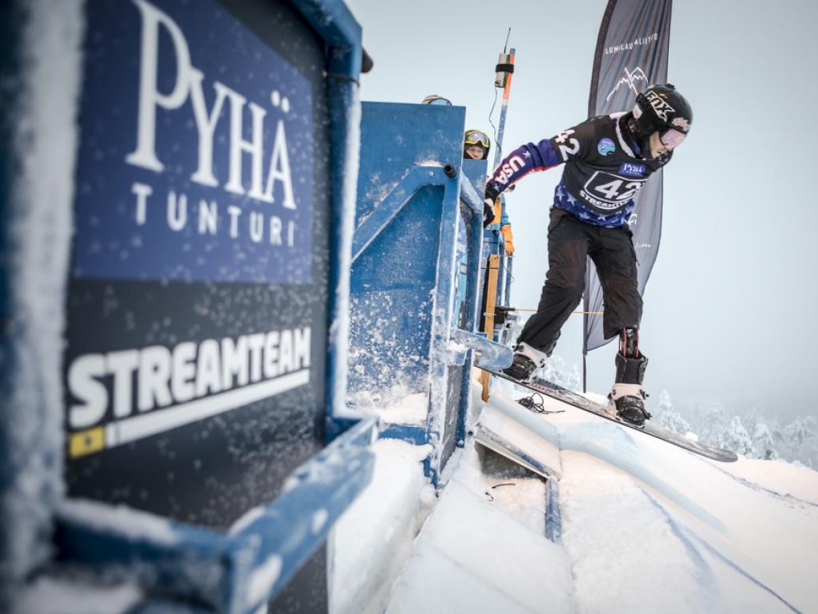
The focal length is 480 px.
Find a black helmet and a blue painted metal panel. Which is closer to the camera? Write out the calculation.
Black helmet: pixel (662, 115), depth ≈ 204.8 cm
Blue painted metal panel: pixel (415, 265), depth ≈ 185.8 cm
Compare the depths: 185.8 < 204.8
Closer to the camera: blue painted metal panel
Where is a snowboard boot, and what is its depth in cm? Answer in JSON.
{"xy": [629, 390], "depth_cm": 227.6}
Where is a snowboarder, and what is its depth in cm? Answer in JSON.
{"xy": [597, 229], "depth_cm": 232.2}
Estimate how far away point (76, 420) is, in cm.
62.2
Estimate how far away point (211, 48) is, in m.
0.71
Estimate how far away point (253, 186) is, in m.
0.77
